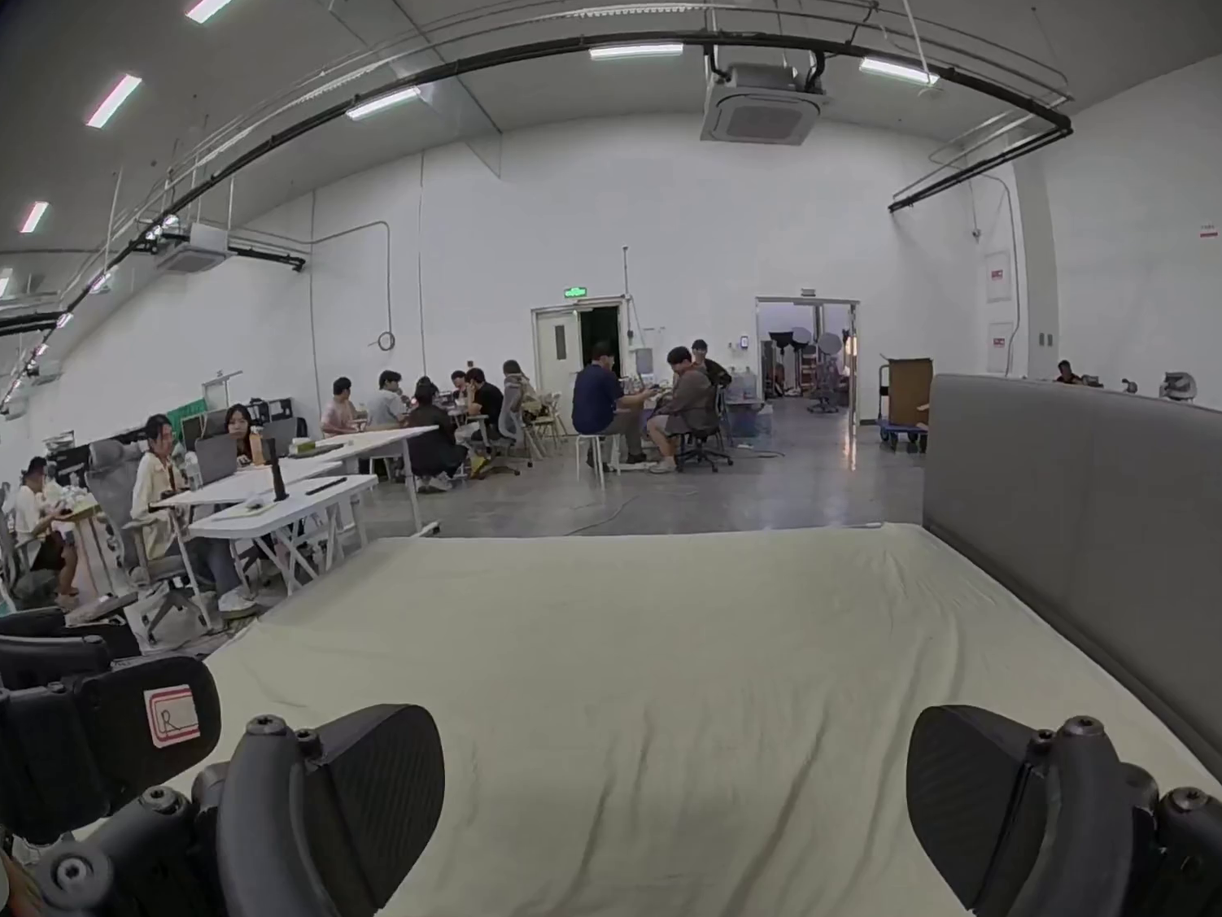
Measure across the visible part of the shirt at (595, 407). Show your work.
Real size ≈ 62.0 cm
Edges: (593, 434), (600, 365)
Size in pixels = √((600 - 593)² + (434 - 365)²) = 69 px
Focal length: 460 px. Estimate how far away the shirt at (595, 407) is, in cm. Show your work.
Distance from the camera = focal length · real size / size in pixels = 460 · 62.0 / 69 = 413.3 cm
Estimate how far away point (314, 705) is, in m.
0.631
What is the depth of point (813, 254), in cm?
646.9
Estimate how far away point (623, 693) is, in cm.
73.7
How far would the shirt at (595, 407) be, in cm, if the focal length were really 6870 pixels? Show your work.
Distance from the camera = focal length · real size / size in pixels = 6870 · 62.0 / 69 = 6173.0 cm
